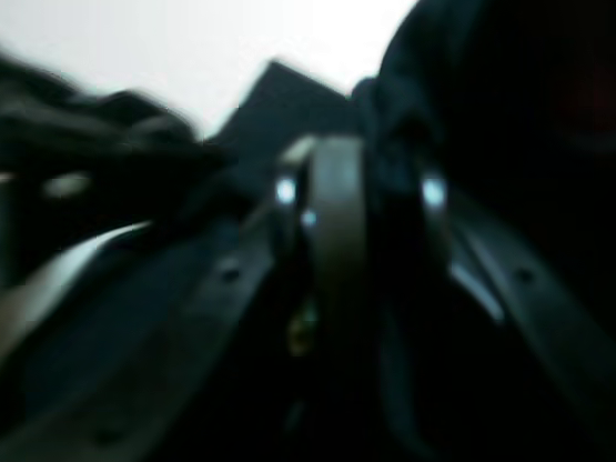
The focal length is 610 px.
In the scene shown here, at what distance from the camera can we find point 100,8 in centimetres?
34.9

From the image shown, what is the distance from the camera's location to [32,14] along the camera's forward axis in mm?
361

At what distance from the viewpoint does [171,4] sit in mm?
336

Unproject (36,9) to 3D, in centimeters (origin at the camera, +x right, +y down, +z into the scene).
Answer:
(-15.1, -12.5, 36.3)

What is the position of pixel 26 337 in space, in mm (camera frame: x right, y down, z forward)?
(-112, 43, 262)

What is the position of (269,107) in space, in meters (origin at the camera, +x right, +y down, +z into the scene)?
(-0.017, -0.057, 0.285)

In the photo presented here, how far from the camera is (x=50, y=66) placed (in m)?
0.34

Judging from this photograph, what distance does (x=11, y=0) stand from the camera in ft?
1.22

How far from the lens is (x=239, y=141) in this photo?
280 mm

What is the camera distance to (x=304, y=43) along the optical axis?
0.980 feet

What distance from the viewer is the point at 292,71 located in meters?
0.29

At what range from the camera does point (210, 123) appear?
292mm
